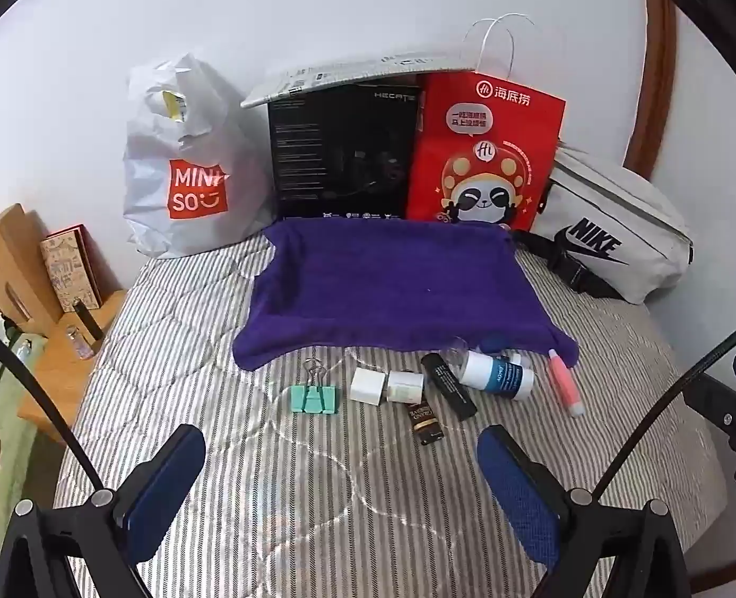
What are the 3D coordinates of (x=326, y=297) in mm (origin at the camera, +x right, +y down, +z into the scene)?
(-51, -1, 398)

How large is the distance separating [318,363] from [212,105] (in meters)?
0.340

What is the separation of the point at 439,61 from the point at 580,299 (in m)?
0.410

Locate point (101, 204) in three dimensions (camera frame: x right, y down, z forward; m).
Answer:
(-0.566, -0.228, 0.509)

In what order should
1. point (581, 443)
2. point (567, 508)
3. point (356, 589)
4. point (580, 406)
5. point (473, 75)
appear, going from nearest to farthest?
1. point (567, 508)
2. point (356, 589)
3. point (581, 443)
4. point (580, 406)
5. point (473, 75)

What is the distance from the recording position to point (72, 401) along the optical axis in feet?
1.352

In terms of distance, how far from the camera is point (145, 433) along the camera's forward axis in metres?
0.251

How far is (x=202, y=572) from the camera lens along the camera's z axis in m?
0.165

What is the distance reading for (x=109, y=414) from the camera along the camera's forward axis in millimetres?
256

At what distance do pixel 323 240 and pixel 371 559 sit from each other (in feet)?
1.325

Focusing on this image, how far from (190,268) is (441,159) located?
0.408 metres

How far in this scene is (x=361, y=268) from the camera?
0.443 metres

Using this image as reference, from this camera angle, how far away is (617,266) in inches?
17.42

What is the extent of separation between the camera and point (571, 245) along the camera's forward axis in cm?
49.1

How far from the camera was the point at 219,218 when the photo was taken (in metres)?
0.419

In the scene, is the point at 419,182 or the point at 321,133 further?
the point at 419,182

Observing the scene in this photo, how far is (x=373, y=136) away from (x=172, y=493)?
46.9cm

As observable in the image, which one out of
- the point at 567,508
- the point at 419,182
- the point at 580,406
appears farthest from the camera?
the point at 419,182

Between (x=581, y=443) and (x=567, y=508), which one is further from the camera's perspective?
(x=581, y=443)

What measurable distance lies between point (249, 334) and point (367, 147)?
31.2 centimetres

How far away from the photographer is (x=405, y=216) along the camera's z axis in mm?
528

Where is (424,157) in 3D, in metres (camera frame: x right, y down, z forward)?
(0.086, -0.210, 0.448)
